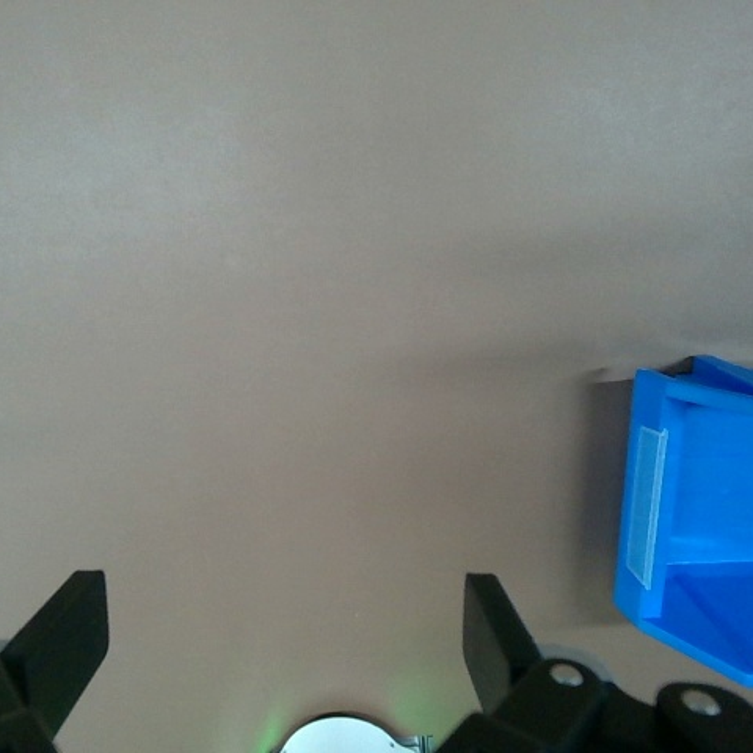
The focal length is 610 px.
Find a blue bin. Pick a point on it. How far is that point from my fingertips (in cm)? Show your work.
Where the fingertips would meet: at (286, 613), depth ~ 16.4 cm
Blue bin: at (719, 568), depth ~ 63.5 cm
Forward = object depth - fingertip depth = 63.5 - 16.4 = 47.1 cm
Right of the fingertips ~ 42.6 cm
Down from the fingertips ~ 13.3 cm
Total distance = sqrt(forward**2 + right**2 + down**2) = sqrt(47.1**2 + 42.6**2 + 13.3**2) = 64.9 cm
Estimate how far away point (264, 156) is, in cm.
55.0
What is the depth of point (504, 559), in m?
0.642
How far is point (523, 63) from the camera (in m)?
0.527
